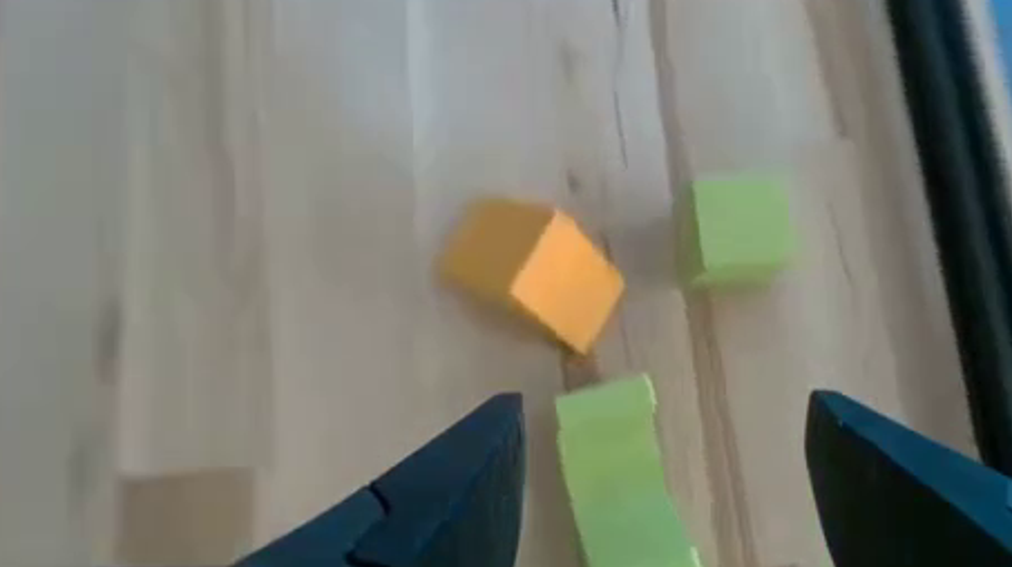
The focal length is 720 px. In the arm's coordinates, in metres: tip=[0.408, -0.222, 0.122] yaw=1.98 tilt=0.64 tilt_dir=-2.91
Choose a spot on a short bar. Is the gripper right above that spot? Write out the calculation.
Short bar: pixel (626, 496)
Spot straight below the gripper: (589, 461)
Gap right in the picture ~ 0.012 m
Gap up in the picture ~ -0.011 m
Picture right, in the arm's axes = (cos(yaw), sin(yaw)) = (cos(1.98), sin(1.98)) = (-0.398, 0.917)
Picture up, in the arm's axes = (-sin(yaw), cos(yaw)) = (-0.917, -0.398)
Move = gap right * picture right + gap up * picture up = 0.012 * (-0.398, 0.917) + (-0.011) * (-0.917, -0.398) = (0.005, 0.015) m
New position = tip + move = (0.408, -0.222) + (0.005, 0.015) = (0.413, -0.207) m
Length of the move = sqrt(0.005**2 + 0.015**2) = 0.016 m
Lined up (within 0.02 m)? 0.016 < 0.02, so yes
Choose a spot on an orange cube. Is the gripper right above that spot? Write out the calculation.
Orange cube: pixel (532, 273)
Spot straight below the gripper: (589, 461)
Gap right in the picture ~ -0.019 m
Gap up in the picture ~ 0.053 m
Picture right, in the arm's axes = (cos(yaw), sin(yaw)) = (cos(1.98), sin(1.98)) = (-0.398, 0.917)
Picture up, in the arm's axes = (-sin(yaw), cos(yaw)) = (-0.917, -0.398)
Move = gap right * picture right + gap up * picture up = -0.019 * (-0.398, 0.917) + 0.053 * (-0.917, -0.398) = (-0.041, -0.039) m
New position = tip + move = (0.408, -0.222) + (-0.041, -0.039) = (0.367, -0.261) m
Length of the move = sqrt((-0.041)**2 + (-0.039)**2) = 0.057 m
Lined up (within 0.02 m)? 0.057 >= 0.02, so no
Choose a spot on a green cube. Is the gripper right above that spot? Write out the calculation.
Green cube: pixel (738, 231)
Spot straight below the gripper: (589, 461)
Gap right in the picture ~ 0.043 m
Gap up in the picture ~ 0.070 m
Picture right, in the arm's axes = (cos(yaw), sin(yaw)) = (cos(1.98), sin(1.98)) = (-0.398, 0.917)
Picture up, in the arm's axes = (-sin(yaw), cos(yaw)) = (-0.917, -0.398)
Move = gap right * picture right + gap up * picture up = 0.043 * (-0.398, 0.917) + 0.070 * (-0.917, -0.398) = (-0.081, 0.012) m
New position = tip + move = (0.408, -0.222) + (-0.081, 0.012) = (0.327, -0.210) m
Length of the move = sqrt((-0.081)**2 + 0.012**2) = 0.082 m
Lined up (within 0.02 m)? 0.082 >= 0.02, so no
